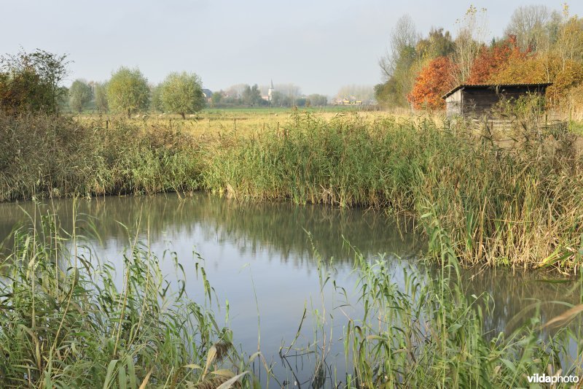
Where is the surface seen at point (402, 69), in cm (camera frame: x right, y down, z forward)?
(954, -1070, 4847)

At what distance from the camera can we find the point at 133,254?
14.1ft

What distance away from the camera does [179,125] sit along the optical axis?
15.5 meters

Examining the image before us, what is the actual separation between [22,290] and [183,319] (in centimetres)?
160

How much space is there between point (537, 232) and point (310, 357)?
3395 mm

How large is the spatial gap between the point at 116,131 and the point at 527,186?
1071cm

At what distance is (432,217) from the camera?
7277mm

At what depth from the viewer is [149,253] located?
162 inches

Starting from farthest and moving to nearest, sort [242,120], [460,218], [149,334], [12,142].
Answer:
[242,120]
[12,142]
[460,218]
[149,334]

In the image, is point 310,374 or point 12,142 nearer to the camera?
point 310,374

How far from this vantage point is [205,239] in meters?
9.41

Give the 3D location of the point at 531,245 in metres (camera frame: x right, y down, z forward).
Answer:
(2.79, 0.59, 6.57)

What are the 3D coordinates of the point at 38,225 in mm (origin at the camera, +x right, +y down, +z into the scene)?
(-4028, 500, 9008)

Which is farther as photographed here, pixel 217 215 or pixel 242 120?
pixel 242 120

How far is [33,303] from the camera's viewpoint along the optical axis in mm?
3223

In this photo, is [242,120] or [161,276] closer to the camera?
[161,276]

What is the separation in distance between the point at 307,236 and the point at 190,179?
540 cm

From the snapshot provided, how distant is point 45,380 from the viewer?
281cm

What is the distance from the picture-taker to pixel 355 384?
399 centimetres

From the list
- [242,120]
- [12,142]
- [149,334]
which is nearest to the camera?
[149,334]

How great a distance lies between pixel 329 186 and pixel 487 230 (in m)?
4.83

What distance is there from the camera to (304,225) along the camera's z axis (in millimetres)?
9953

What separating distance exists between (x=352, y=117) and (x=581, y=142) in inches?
183
